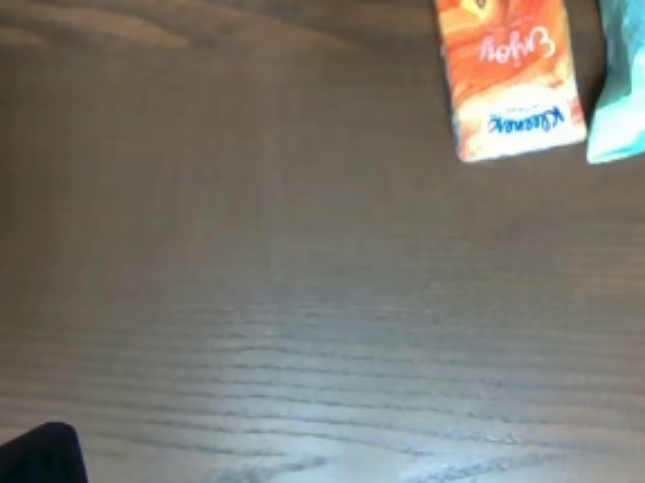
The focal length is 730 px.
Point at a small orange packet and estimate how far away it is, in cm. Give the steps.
Position in the image: (502, 7)
Edges: (448, 73), (570, 51)
Span in the image = sqrt((570 - 448)^2 + (73 - 51)^2) = 124 px
Real span ≈ 4.9 cm
Depth = focal length * real span / span in the image = 730 * 4.9 / 124 = 28.8 cm
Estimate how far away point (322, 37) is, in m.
0.321
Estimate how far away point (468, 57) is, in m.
0.295
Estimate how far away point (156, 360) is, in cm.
32.1
